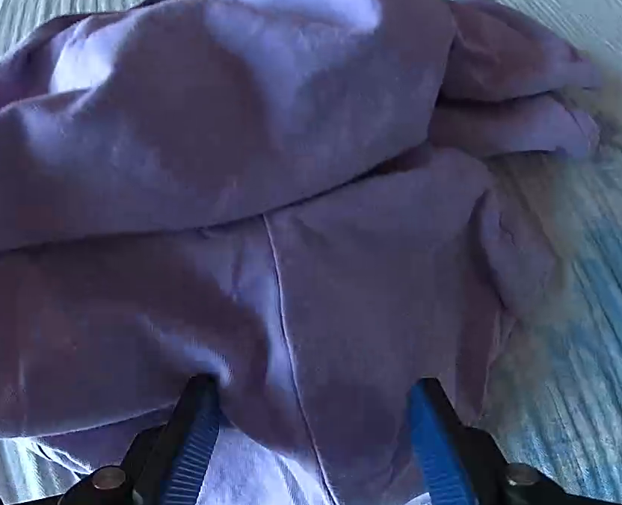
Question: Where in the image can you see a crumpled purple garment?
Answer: (x=181, y=181)

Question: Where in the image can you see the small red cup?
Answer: no small red cup visible

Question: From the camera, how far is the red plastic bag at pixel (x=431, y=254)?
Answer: red plastic bag not found

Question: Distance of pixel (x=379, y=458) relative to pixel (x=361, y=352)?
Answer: 1.2 inches

